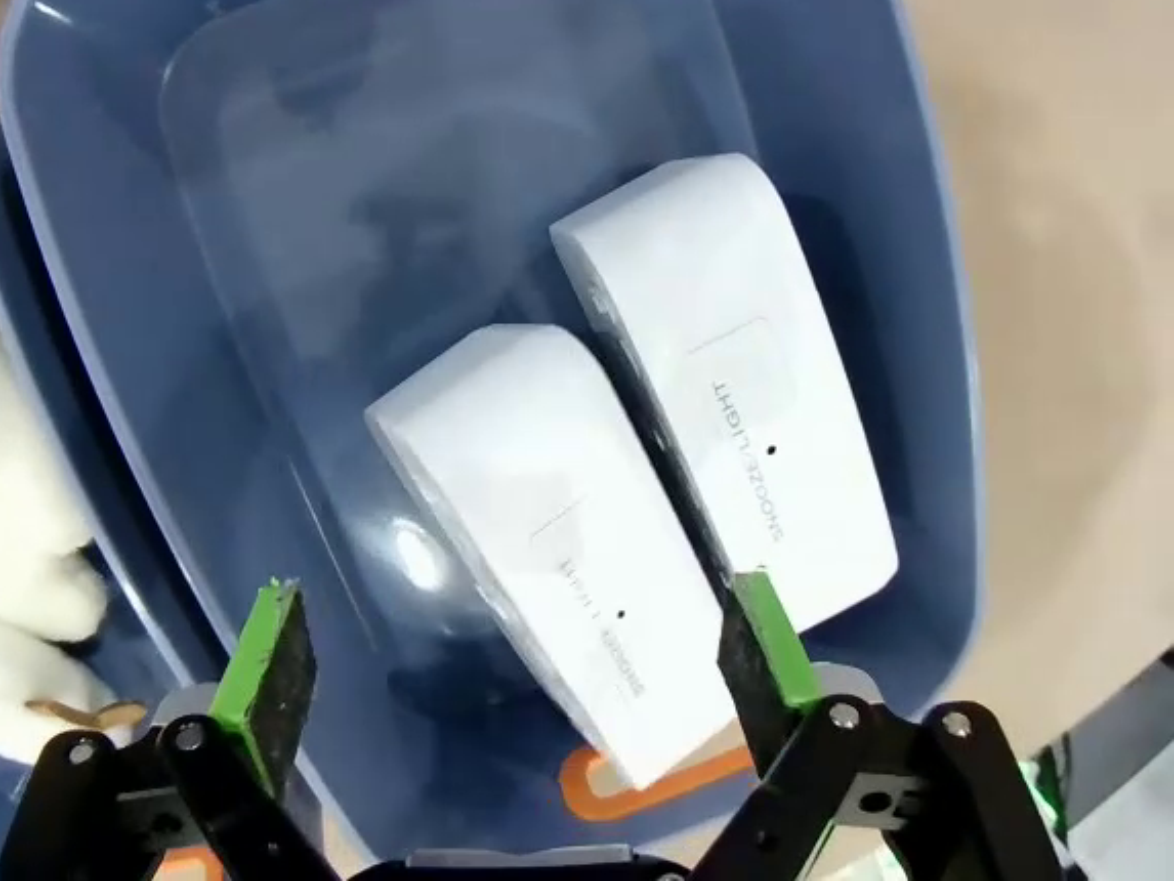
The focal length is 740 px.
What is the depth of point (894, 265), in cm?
18.5
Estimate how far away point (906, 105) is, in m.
0.154
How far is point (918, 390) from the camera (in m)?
0.191
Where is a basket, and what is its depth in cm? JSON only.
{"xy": [439, 142], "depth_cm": 21.9}
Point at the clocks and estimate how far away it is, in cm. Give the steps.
Position in the image: (568, 535)
Edges: (490, 606), (662, 491)
Apparent size = sqrt((662 - 490)^2 + (606 - 491)^2) = 207 px
True size ≈ 5.2 cm
Depth = focal length * true size / apparent size = 740 * 5.2 / 207 = 18.6 cm
